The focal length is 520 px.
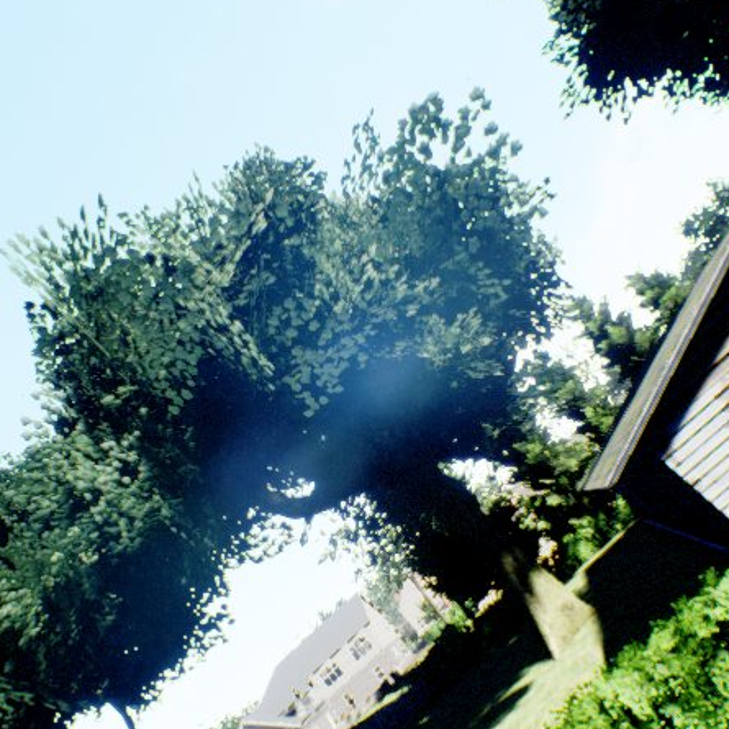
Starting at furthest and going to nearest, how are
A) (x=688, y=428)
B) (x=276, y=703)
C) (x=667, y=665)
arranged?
(x=276, y=703)
(x=688, y=428)
(x=667, y=665)

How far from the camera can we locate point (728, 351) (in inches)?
451

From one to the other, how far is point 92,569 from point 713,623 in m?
27.5

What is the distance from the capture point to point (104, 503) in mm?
16044

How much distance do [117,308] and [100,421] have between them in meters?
9.43

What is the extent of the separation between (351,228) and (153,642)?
1135 inches

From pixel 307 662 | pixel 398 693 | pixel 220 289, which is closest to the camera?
pixel 220 289

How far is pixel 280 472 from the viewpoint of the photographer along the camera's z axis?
26.4m

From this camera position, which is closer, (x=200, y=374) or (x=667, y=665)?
(x=667, y=665)

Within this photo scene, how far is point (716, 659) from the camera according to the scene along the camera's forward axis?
6563 millimetres

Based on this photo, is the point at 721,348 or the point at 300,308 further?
the point at 300,308

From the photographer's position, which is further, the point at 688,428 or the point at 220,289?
the point at 220,289

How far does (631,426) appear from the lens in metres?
11.2

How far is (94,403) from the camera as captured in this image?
1937 centimetres

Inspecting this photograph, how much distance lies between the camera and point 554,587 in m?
20.0

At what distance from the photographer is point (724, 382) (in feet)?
37.2

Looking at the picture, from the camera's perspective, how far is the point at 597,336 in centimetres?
3988

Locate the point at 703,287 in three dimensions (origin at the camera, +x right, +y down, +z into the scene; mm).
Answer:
(6916, -1501, 11356)

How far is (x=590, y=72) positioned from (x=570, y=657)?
20915 millimetres

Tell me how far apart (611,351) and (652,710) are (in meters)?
35.9

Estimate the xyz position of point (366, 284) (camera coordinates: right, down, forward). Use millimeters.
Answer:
(-2, -2244, 15593)

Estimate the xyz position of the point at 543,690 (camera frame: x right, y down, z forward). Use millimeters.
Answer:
(5687, 10445, 15938)

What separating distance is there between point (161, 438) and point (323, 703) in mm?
55283
